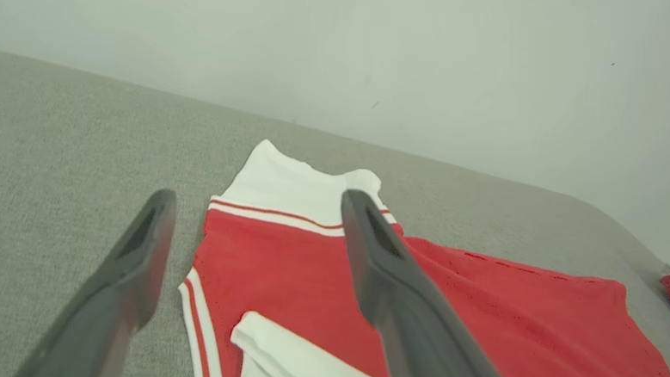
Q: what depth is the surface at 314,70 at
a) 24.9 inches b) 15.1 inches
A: a
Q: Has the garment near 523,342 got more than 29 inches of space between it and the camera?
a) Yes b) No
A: b
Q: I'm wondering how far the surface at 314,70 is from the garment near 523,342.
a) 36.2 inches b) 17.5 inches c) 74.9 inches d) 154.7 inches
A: b
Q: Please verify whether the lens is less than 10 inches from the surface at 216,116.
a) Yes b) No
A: b
